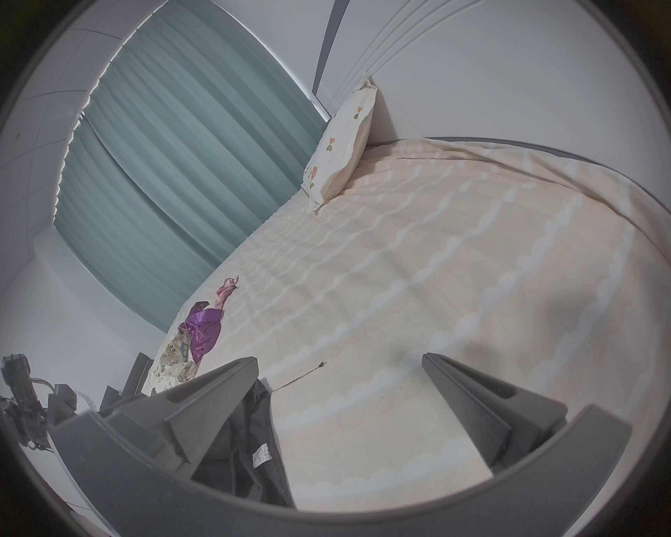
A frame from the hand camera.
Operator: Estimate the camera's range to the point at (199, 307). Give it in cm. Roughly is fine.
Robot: 58
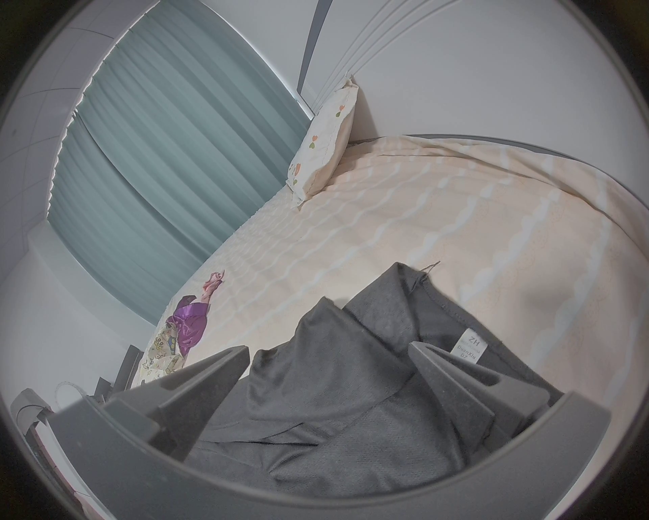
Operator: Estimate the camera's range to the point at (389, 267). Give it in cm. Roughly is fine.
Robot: 19
